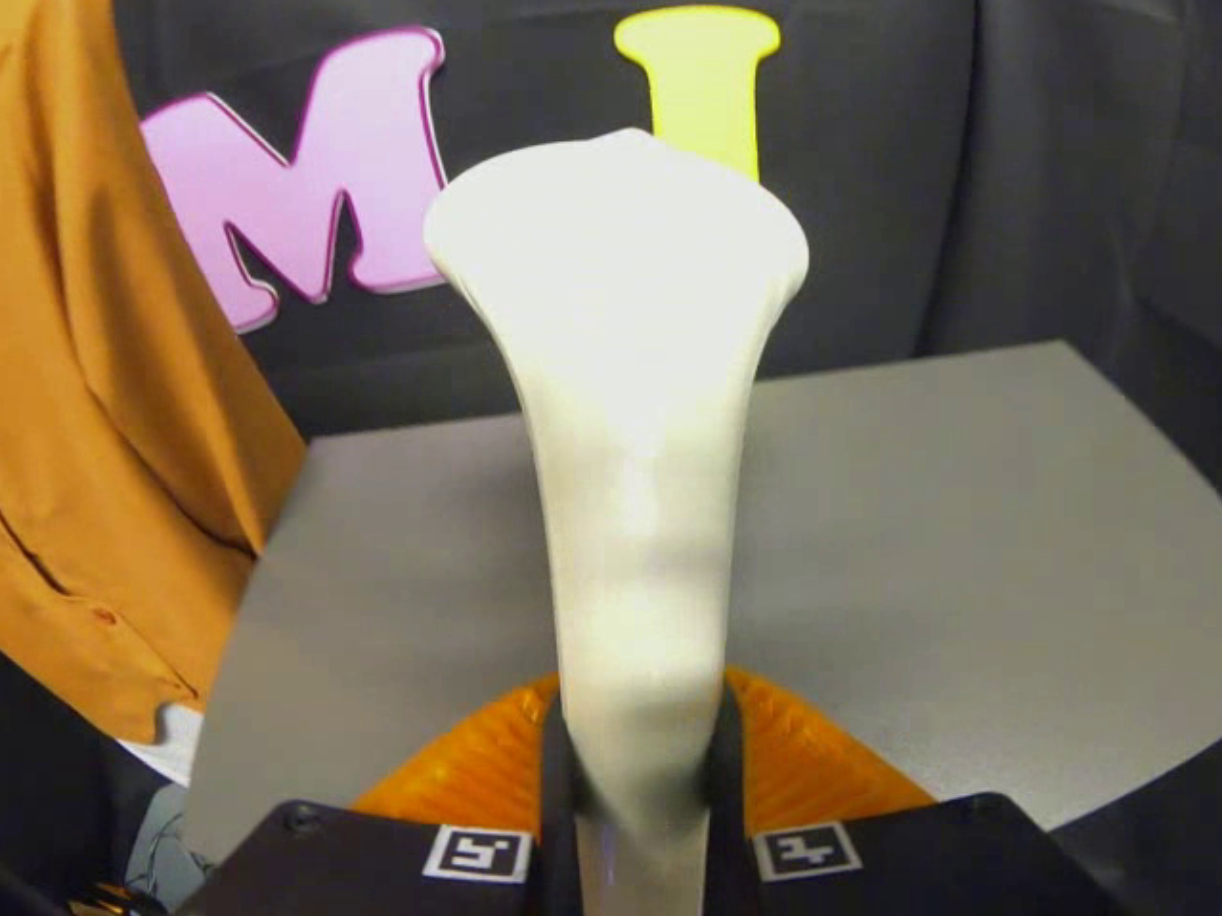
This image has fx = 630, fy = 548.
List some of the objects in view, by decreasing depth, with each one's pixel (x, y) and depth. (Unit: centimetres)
- yellow letter: [698, 64]; 55.3 cm
- purple letter M: [366, 144]; 52.5 cm

